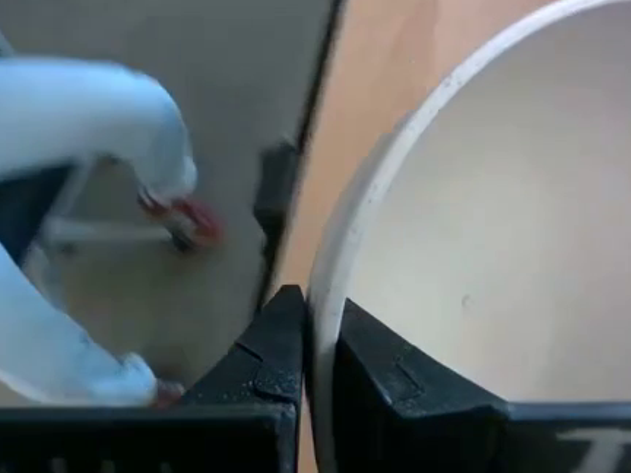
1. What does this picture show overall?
A black gripper has its jaws around the rim of a white bowl near the edge of a light wooden surface, with a blurred grey floor and pale blue shapes off to the left.
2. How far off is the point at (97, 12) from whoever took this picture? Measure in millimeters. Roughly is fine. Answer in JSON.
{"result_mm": 1426}
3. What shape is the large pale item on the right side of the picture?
It is round, with a curved rim.
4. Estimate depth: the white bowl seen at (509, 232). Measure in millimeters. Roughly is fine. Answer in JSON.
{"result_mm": 146}
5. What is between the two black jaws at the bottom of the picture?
The rim of the white bowl is between the jaws.
